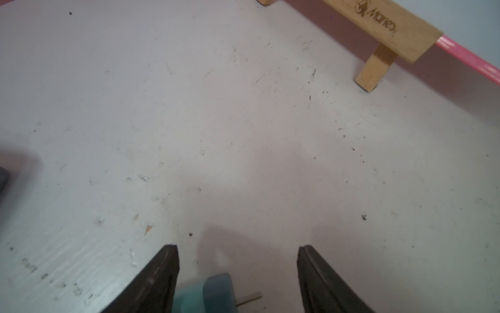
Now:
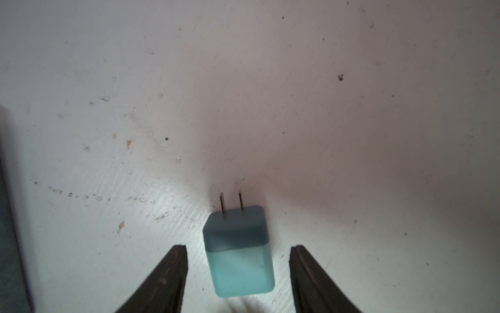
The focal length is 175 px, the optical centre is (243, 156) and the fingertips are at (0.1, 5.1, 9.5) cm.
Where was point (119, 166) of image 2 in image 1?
[125, 252]
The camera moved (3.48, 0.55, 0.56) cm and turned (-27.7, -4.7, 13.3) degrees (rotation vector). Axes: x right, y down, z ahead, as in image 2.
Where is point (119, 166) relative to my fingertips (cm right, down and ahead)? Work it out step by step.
In image 1: (125, 252)
Lens distortion: small
Corrected for the turn = (125, 252) rotated by (27.7, 4.7, -13.3) degrees = (171, 176)
Disparity in x = 171 - 119 = 52 px
Pixels from centre = 171 - 243 = -72 px
Depth = (focal length × move right - pixels from centre × move ahead) / disparity = (175 × 3.48 - (-72) × 0.56) / 52 = (609 - (-40.32)) / 52 = 649.32 / 52 = 12.5 cm
Right of the camera = (x - centre x) × depth / focal length = (119 - 243) × 12.5 / 175 = -8.9 cm
Down from the camera = (y - centre y) × depth / focal length = (166 - 156) × 12.5 / 175 = 0.7 cm
Offset = (right, down, depth) - fingertips = (-8.9, 0.7, 12.5) - (0.1, 5.1, 9.5) = (-9.0, -4.4, 3.0) cm
Is that point where the fingertips would close? no
